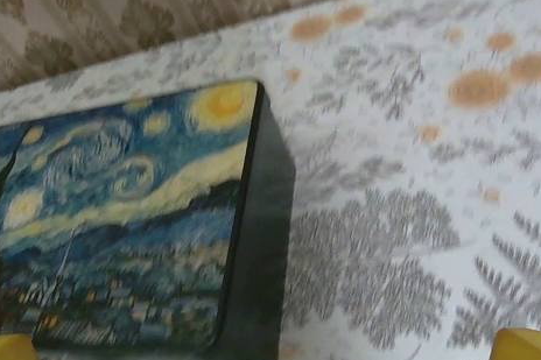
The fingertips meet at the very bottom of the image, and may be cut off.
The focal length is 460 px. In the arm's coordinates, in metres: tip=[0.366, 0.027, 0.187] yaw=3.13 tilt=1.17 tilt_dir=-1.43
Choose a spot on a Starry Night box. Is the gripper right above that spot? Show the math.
Starry Night box: at (117, 233)
Spot straight below the gripper: below the image
Error right in the image ≈ -0.114 m
Error up in the image ≈ 0.110 m
Image right, in the arm's axes = (cos(yaw), sin(yaw)) = (cos(3.13), sin(3.13)) = (-1.000, 0.012)
Image up, in the arm's axes = (-sin(yaw), cos(yaw)) = (-0.012, -1.000)
Move = error right × image right + error up × image up = -0.114 × (-1.000, 0.012) + 0.110 × (-0.012, -1.000) = (0.113, -0.111) m
New position = tip + move = (0.366, 0.027) + (0.113, -0.111) = (0.479, -0.084) m
Length of the move = √(0.113² + (-0.111)²) = 0.158 m
Lined up (within 0.02 m)? 0.158 ≥ 0.02, so no
